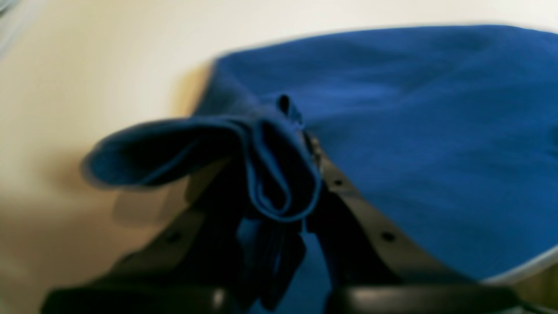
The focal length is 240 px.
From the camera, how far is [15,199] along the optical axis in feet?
0.540

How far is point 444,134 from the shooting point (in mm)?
189

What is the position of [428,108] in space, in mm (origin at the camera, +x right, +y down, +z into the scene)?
(117, -41, 191)

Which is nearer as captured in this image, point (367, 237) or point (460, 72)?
point (367, 237)

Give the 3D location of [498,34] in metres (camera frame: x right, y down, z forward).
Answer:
(0.189, -0.110, 0.204)

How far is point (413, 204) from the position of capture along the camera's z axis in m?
0.172

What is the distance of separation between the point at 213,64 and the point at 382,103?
0.138 m

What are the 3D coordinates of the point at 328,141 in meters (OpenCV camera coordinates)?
(0.033, -0.014, 0.174)

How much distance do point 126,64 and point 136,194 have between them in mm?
100

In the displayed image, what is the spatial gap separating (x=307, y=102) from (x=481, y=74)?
0.507ft

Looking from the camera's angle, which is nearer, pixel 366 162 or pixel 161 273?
pixel 161 273

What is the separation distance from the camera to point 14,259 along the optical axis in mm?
161

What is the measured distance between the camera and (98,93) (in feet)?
0.584

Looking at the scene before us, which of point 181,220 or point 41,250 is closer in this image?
point 181,220

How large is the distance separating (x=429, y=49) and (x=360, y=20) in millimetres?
64

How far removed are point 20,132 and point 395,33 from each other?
0.986 ft

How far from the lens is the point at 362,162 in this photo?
175mm

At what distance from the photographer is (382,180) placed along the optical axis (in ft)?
0.569

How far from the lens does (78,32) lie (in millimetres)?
180

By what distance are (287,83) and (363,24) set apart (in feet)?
0.299

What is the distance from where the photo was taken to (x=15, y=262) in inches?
6.35
